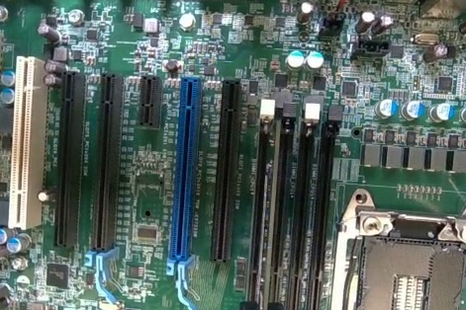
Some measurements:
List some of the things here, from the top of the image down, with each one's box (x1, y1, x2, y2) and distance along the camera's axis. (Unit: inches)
cylindrical capacitor: [297, 1, 315, 25]; 7.2 in
cylindrical capacitor: [371, 15, 394, 36]; 7.1 in
cylindrical capacitor: [38, 23, 61, 43]; 7.6 in
cylindrical capacitor: [422, 43, 448, 63]; 7.0 in
white PCI slot: [8, 56, 47, 230]; 7.6 in
black PCIe slot: [54, 72, 86, 247]; 7.7 in
black PCIe slot: [91, 74, 124, 251]; 7.7 in
black PCIe slot: [211, 80, 241, 262]; 7.6 in
cylindrical capacitor: [374, 99, 398, 119]; 7.3 in
cylindrical capacitor: [400, 101, 424, 120]; 7.3 in
cylindrical capacitor: [429, 103, 454, 122]; 7.2 in
cylindrical capacitor: [6, 233, 32, 254]; 7.9 in

